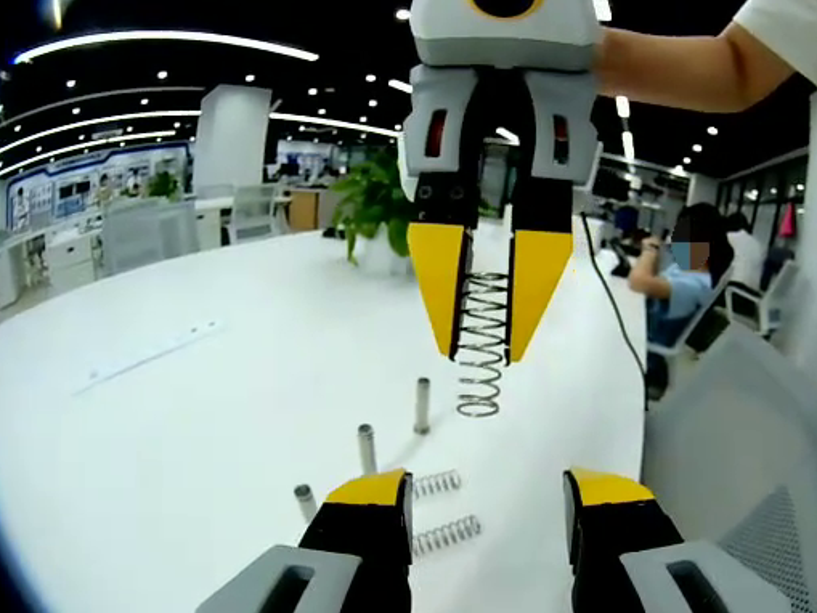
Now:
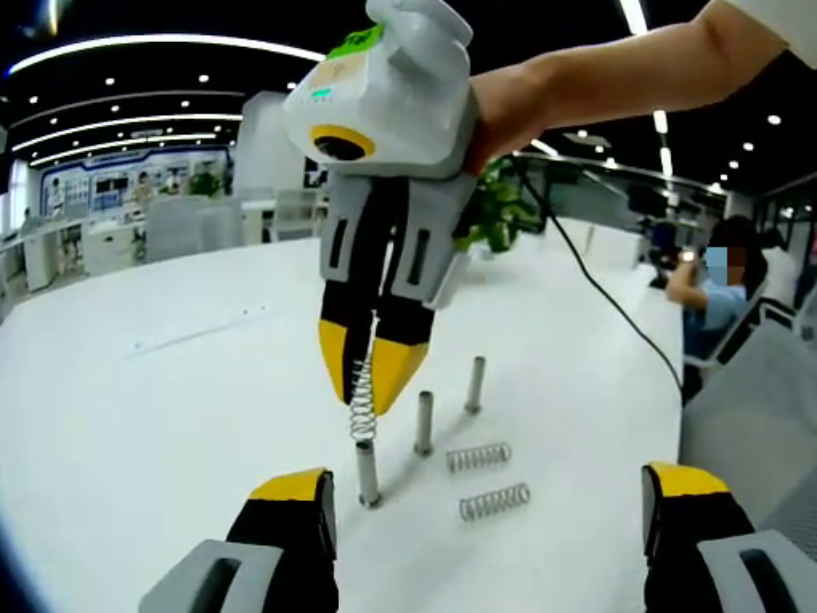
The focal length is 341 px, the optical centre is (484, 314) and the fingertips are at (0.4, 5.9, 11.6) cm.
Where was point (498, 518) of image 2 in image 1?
[448, 553]
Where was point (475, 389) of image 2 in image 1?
[423, 410]
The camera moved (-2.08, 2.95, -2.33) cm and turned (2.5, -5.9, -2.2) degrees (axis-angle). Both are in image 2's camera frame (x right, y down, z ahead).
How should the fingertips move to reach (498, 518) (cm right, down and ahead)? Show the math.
Same point in image 1: (448, 553)
Lens distortion: too large to triangulate
Depth: about 21.4 cm
Right of the camera: about 1.0 cm
Down from the camera: about 14.7 cm
From the fingertips = (right, down, depth) - fingertips = (1.0, 14.7, 21.4) - (0.4, 5.9, 11.6) = (0.6, 8.8, 9.8) cm
Would closing now pinch that exact spot? no
